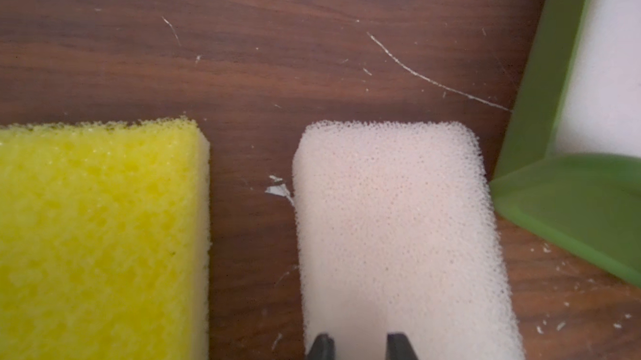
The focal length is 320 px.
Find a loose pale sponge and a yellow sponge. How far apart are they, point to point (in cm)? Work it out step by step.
Loose pale sponge: pixel (393, 243), depth: about 11.4 cm
Yellow sponge: pixel (70, 267), depth: about 9.8 cm
Difference in the image plane: about 10.0 cm
Depth difference = 11.4 - 9.8 = 1.6 cm
Distance = sqrt(difference in the image plane^2 + depth difference^2) = sqrt(10.0^2 + 1.6^2) = 10.1 cm
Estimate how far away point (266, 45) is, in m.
0.154
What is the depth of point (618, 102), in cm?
13.8
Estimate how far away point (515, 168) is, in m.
0.121
